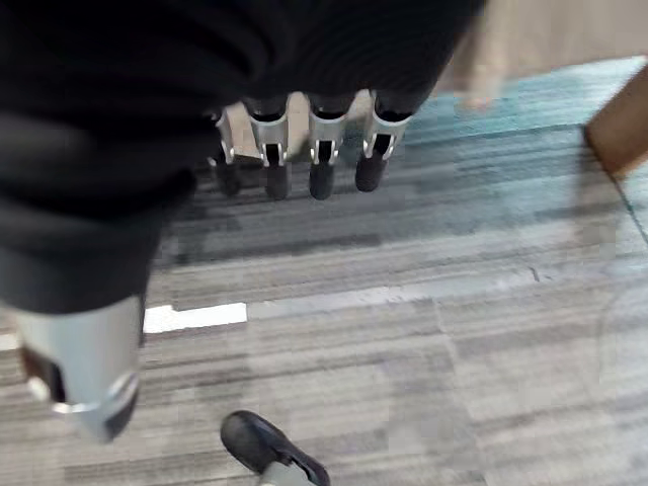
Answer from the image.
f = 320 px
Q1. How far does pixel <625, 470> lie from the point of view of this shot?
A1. Approximately 18.8 in.

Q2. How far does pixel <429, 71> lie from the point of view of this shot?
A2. Approximately 3.1 in.

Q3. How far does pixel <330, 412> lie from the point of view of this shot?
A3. Approximately 20.4 in.

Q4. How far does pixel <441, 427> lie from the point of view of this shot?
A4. Approximately 19.9 in.

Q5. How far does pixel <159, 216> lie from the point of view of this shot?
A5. Approximately 2.5 in.

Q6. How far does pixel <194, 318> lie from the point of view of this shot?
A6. Approximately 22.5 in.

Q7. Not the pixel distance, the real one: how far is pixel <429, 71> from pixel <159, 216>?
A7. Roughly 2.8 in in a straight line.

